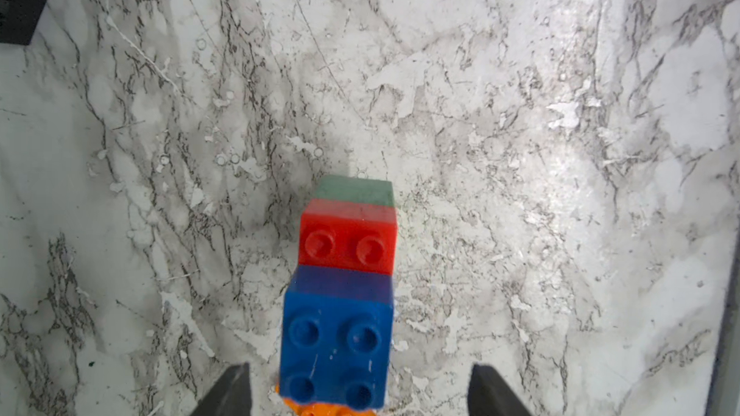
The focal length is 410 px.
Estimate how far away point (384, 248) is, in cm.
13.1
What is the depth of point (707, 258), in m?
0.223
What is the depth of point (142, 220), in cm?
22.5
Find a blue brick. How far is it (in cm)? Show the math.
Pixel: (337, 307)
Endpoints: (282, 332), (389, 343)
Size in pixels = √((389 − 282)² + (343 − 332)²) = 108 px
Physical size ≈ 3.1 cm
Depth = focal length × physical size / size in pixels = 410 × 3.1 / 108 = 11.8 cm
